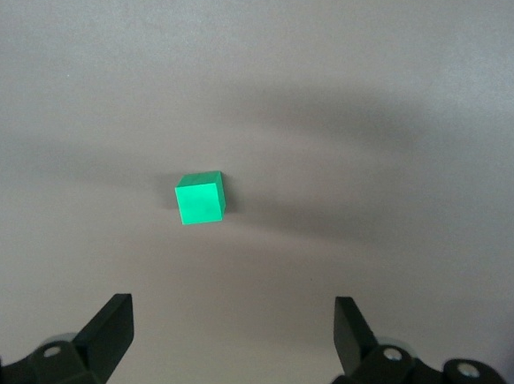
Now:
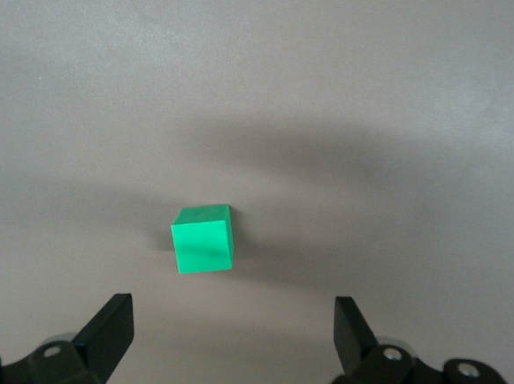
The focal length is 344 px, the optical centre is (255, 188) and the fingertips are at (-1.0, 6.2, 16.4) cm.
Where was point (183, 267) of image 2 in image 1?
[185, 219]
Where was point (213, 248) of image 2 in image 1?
[207, 205]
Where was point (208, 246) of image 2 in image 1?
[203, 203]
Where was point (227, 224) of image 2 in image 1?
[218, 187]
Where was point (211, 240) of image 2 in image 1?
[206, 199]
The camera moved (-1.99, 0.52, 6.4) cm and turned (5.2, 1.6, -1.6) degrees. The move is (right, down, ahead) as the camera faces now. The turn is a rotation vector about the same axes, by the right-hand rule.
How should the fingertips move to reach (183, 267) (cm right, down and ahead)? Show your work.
Same point in image 1: (185, 219)
Lens distortion: small, but the point shifts too little to triangulate reliably
Estimated depth: about 21.0 cm
Right of the camera = (x - centre x) * depth / focal length = (183 - 255) * 21.0 / 344 = -4.4 cm
Down from the camera = (y - centre y) * depth / focal length = (267 - 188) * 21.0 / 344 = 4.8 cm
From the fingertips = (right, down, depth) - fingertips = (-4.4, 4.8, 21.0) - (-1.0, 6.2, 16.4) = (-3.4, -1.4, 4.6) cm
Would closing now pinch that exact spot? no
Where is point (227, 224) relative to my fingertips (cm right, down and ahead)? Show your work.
Same point in image 1: (218, 187)
Lens distortion: small
Without the rotation = (218, 187) rotated by (-5.2, -1.6, 1.6) degrees = (208, 217)
Disparity in x = 208 - 227 = -19 px
Pixels from centre = 208 - 255 = -47 px
Depth = (focal length * move right - pixels from centre * move ahead) / disparity = (344 * (-1.99) - (-47) * 6.4) / (-19) = (-684.56 - (-300.8)) / (-19) = -383.76 / (-19) = 20.2 cm
Right of the camera = (x - centre x) * depth / focal length = (227 - 255) * 20.2 / 344 = -1.6 cm
Down from the camera = (y - centre y) * depth / focal length = (224 - 188) * 20.2 / 344 = 2.1 cm
From the fingertips = (right, down, depth) - fingertips = (-1.6, 2.1, 20.2) - (-1.0, 6.2, 16.4) = (-0.6, -4.1, 3.8) cm
Would closing now pinch that exact spot? no
